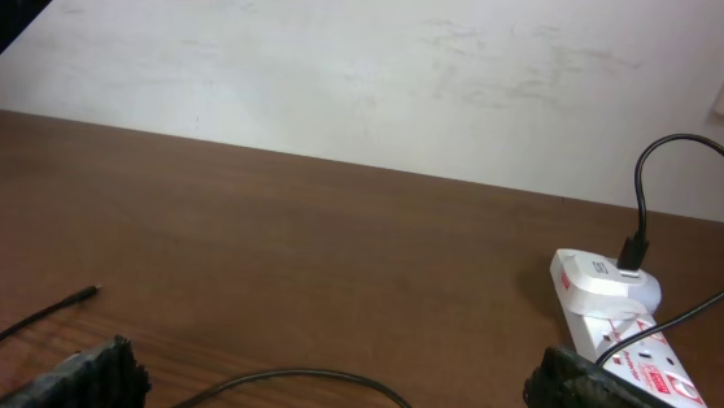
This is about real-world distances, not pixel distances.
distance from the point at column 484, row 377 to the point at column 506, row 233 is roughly 23 cm
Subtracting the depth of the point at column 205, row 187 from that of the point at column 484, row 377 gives -22 cm.
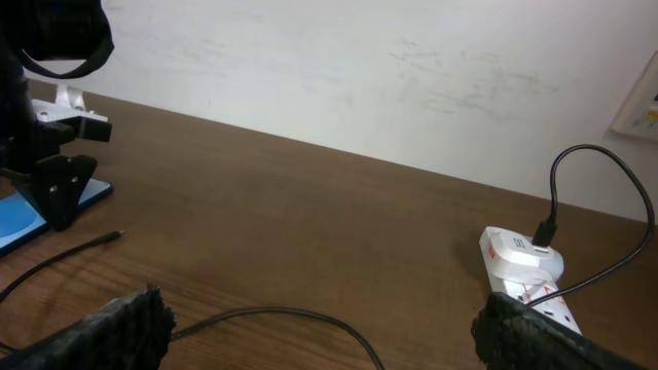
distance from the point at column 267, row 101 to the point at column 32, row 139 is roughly 38 cm
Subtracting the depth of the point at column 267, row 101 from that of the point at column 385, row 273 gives -26 cm.
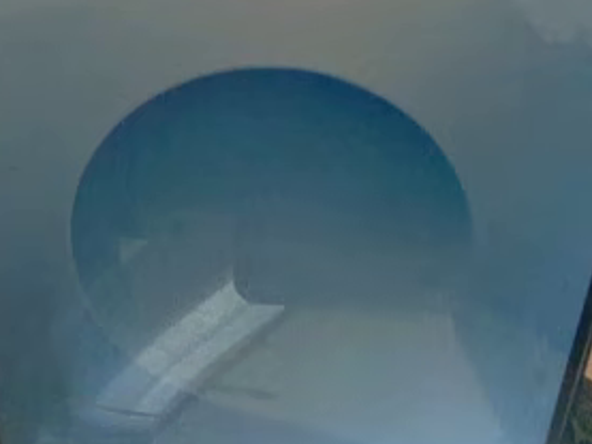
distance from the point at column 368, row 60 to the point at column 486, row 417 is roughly 5 cm
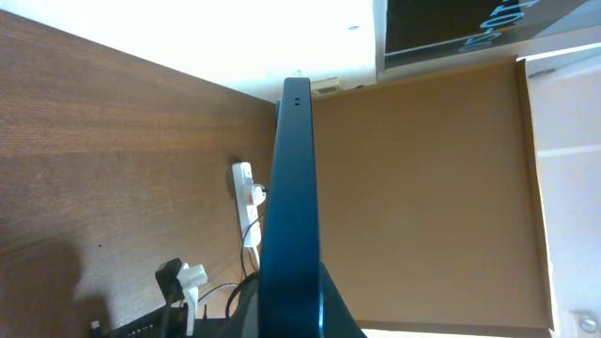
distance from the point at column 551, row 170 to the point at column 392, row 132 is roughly 163 cm
